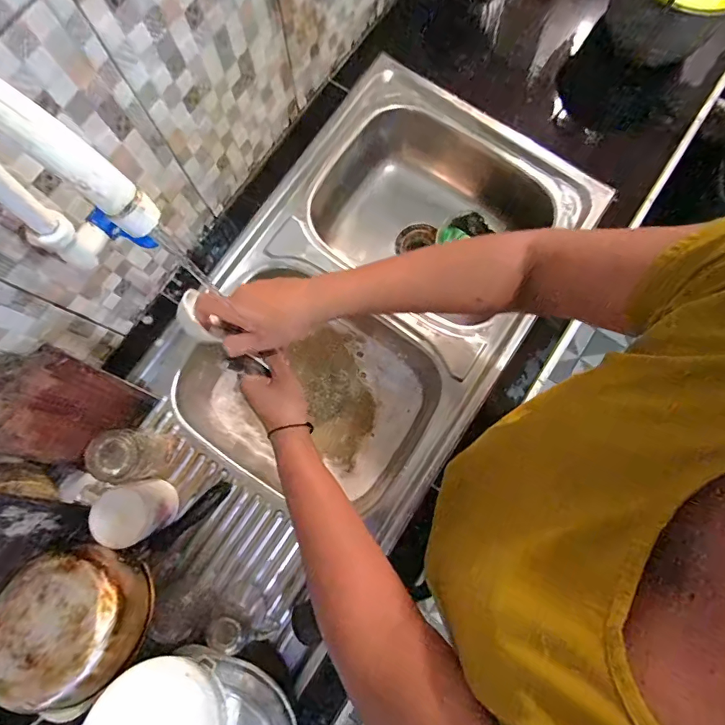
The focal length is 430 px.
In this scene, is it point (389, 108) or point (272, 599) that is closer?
point (272, 599)

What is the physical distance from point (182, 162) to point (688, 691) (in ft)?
2.303

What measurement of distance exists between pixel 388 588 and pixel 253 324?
11.49 inches

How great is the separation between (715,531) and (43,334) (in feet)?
2.272

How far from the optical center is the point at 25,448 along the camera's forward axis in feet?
1.837

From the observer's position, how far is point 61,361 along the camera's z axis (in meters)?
0.532

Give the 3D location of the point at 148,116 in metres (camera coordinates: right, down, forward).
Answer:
(-0.252, -0.289, 0.500)

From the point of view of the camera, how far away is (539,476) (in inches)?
12.82

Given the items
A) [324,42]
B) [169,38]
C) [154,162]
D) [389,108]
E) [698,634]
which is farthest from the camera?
[389,108]

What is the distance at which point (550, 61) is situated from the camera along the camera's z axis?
90.2 cm

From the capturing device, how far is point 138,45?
1.439 ft

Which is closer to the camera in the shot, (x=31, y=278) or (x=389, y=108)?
(x=31, y=278)

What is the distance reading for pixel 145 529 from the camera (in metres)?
0.590

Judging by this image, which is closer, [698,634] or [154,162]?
[698,634]

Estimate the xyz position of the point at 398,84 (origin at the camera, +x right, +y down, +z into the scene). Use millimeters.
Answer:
(67, -516, 788)

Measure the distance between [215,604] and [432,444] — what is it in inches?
15.87

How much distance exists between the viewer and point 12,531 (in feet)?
1.825

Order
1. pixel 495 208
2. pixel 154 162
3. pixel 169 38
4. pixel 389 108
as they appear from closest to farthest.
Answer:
1. pixel 169 38
2. pixel 154 162
3. pixel 389 108
4. pixel 495 208

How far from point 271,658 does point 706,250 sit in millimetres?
705

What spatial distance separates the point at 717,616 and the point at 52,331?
69.7 cm

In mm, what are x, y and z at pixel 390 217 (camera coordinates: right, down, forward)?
(60, -316, 928)

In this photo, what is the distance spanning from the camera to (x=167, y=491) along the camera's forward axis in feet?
2.117

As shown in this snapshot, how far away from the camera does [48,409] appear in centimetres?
55.7
